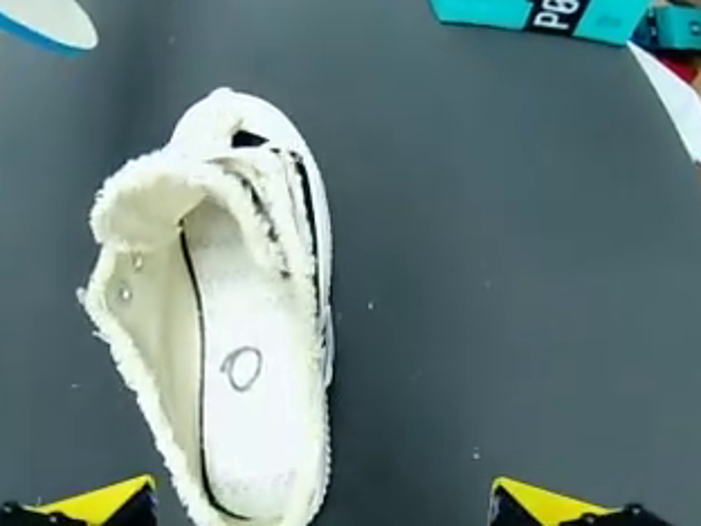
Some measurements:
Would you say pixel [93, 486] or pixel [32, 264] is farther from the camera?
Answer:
Pixel [32, 264] is deeper.
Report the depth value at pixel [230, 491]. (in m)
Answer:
Maybe 0.214 metres.
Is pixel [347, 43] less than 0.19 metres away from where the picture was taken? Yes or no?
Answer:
no
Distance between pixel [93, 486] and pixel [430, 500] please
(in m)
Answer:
Close to 0.197 metres.
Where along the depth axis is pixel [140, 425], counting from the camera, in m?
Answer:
0.241 metres from the camera.
